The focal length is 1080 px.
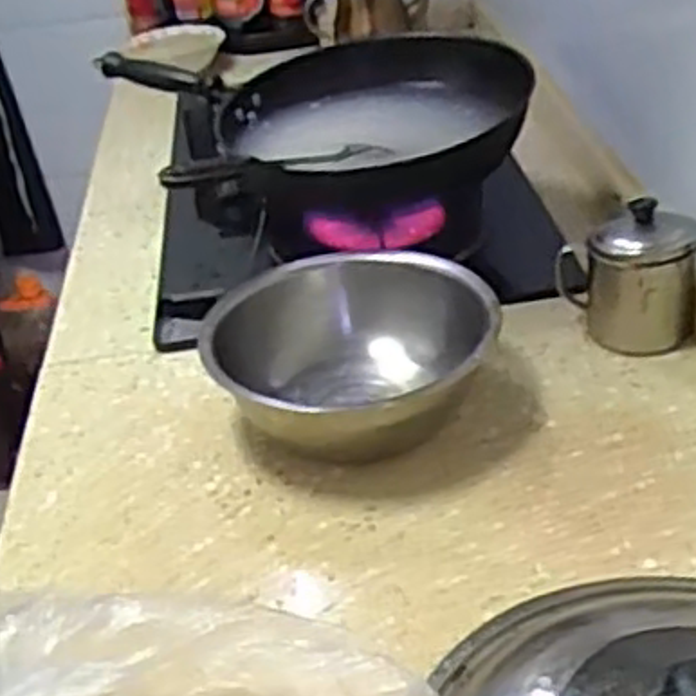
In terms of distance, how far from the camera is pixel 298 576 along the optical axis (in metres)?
0.77

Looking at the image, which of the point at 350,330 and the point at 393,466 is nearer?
the point at 393,466

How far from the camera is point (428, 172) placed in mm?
1013

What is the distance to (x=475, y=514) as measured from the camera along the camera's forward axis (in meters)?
0.81

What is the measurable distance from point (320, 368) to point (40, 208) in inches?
51.54

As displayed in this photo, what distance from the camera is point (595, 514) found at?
0.79m

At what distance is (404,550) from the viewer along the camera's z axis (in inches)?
30.75

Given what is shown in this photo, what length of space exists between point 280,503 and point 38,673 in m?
0.27

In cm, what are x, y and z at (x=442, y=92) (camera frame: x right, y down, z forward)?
(10.3, -27.7, 117.4)

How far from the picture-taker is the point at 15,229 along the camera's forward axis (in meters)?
2.11

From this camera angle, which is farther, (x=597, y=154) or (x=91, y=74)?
(x=91, y=74)

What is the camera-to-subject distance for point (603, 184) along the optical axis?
51.32 inches

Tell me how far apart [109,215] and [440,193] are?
45.4 cm

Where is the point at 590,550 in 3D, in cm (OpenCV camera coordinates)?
(17.2, 14.4, 76.5)

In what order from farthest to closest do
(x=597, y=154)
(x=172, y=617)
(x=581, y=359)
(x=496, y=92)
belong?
(x=597, y=154) → (x=496, y=92) → (x=581, y=359) → (x=172, y=617)

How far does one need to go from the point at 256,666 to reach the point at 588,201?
0.82 metres

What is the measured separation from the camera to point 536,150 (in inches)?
50.42

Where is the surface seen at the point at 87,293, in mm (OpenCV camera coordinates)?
(-278, -59, 1155)

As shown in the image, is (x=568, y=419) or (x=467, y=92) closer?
(x=568, y=419)

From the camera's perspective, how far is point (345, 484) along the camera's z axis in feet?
2.81

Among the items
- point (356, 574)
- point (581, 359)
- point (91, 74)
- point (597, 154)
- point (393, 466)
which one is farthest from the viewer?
point (91, 74)

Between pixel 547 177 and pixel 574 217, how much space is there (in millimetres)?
70

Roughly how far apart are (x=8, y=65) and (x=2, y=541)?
55.33 inches
